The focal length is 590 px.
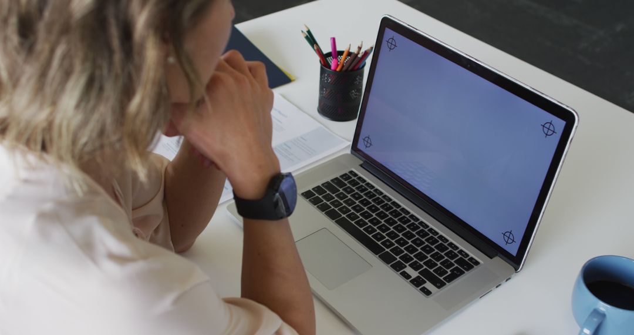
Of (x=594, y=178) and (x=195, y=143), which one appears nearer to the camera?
(x=195, y=143)

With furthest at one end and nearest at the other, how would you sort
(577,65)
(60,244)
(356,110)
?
(577,65) → (356,110) → (60,244)

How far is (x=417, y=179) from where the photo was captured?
3.35ft

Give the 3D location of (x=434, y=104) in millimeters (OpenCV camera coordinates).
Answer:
(193, -104, 975)

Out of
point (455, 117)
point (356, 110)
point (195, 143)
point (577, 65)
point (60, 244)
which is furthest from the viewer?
point (577, 65)

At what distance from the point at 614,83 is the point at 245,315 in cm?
262

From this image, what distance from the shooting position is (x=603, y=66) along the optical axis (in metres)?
2.90

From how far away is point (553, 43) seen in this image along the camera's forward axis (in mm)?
3039

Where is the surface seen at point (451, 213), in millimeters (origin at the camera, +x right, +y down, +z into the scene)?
(221, 75, 979)

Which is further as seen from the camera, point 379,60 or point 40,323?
point 379,60

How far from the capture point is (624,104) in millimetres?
2645

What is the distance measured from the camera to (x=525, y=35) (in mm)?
3109

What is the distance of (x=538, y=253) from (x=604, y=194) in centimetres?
21

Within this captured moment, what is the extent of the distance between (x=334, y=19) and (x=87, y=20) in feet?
3.76

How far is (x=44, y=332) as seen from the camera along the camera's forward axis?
22.9 inches

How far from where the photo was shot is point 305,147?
117 cm

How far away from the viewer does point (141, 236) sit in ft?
2.74

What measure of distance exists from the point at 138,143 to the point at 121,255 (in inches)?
4.3

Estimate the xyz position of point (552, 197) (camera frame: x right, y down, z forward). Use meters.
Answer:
(0.42, 0.05, 1.05)

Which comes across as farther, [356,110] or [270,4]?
[270,4]

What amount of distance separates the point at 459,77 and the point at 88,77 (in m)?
0.60

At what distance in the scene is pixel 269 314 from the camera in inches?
27.9

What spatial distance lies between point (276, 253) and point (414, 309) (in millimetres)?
217
